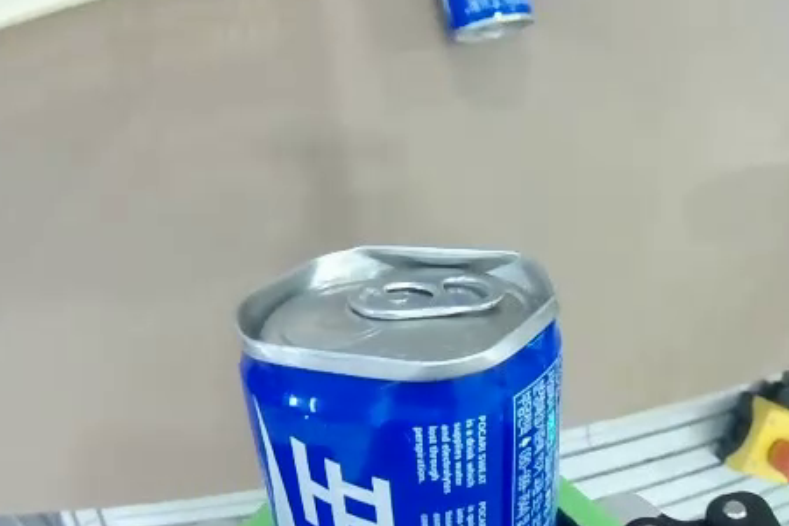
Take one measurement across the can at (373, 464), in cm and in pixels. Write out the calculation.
Actual size ≈ 4.8 cm
Edge pixels: (262, 472), (556, 453)
Size in the image = √((556 - 262)² + (472 - 453)²) = 295 px
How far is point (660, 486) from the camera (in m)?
0.601
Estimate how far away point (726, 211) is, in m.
0.422
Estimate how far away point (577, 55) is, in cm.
39.5
